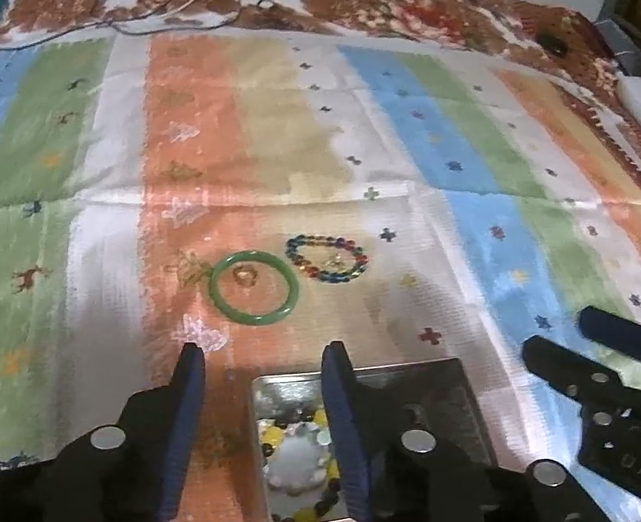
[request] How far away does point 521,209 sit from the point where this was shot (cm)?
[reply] 51.9 cm
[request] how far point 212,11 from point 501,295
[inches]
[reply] 26.8 in
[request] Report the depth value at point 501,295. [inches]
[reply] 16.5 in
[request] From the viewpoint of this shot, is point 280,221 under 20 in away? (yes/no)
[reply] Yes
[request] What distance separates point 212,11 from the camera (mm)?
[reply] 711 mm
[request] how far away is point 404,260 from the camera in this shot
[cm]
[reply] 42.0 cm
